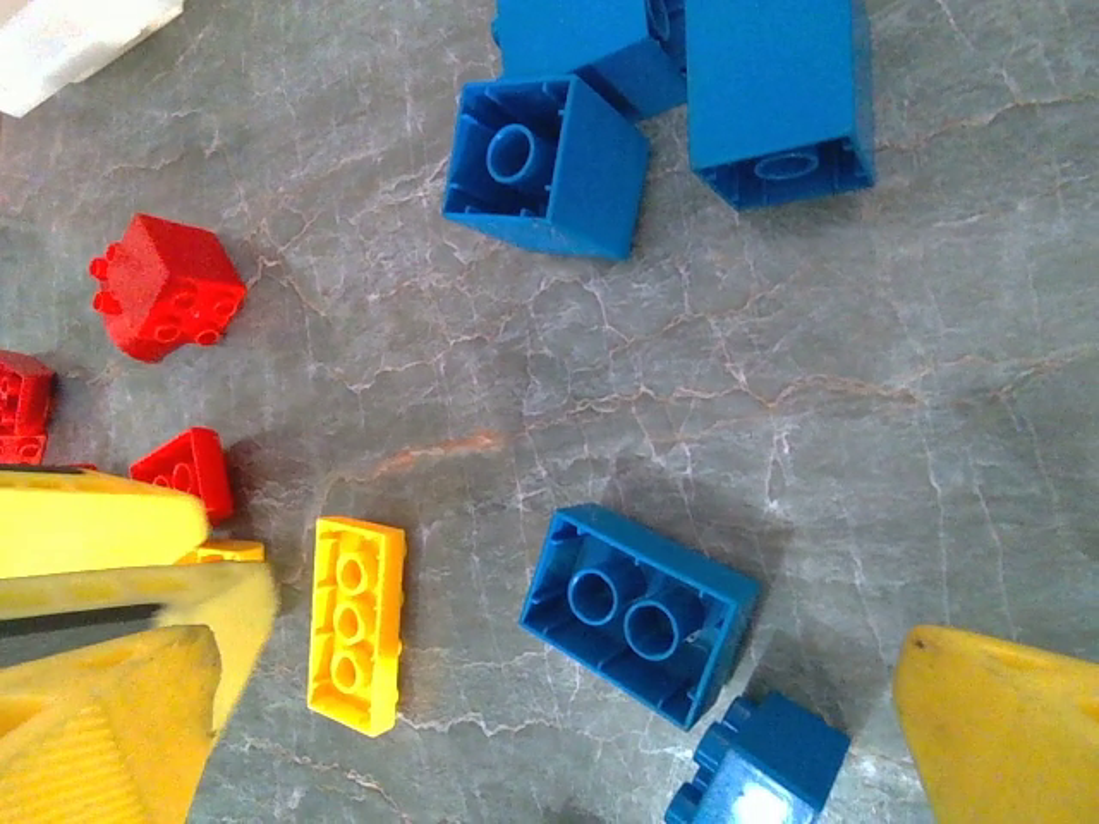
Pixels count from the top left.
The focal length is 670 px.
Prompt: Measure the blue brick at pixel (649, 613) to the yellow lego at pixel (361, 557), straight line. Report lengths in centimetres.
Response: 10.1 centimetres.

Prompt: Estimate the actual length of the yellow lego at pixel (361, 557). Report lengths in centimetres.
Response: 6.6 centimetres.

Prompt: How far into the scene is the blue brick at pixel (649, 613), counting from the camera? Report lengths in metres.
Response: 0.156 metres.

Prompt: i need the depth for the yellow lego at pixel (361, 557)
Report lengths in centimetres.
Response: 21.3 centimetres.

